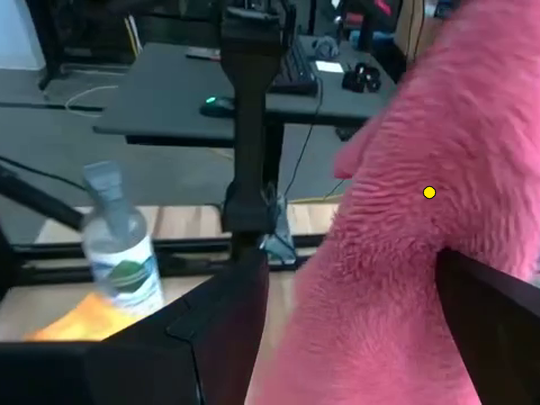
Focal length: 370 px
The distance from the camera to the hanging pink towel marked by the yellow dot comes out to 11.2 cm.
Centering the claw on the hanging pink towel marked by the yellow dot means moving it 2.2 cm right and 1.9 cm up.
